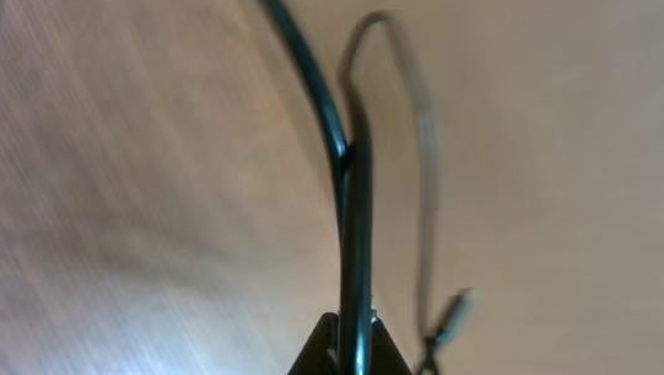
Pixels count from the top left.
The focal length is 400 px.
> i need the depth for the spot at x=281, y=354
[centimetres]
Approximately 34.5 cm.
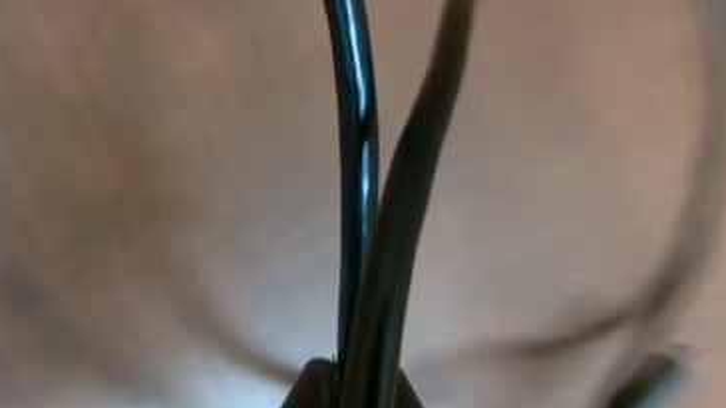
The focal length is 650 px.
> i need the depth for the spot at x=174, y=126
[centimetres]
Approximately 16.7 cm.
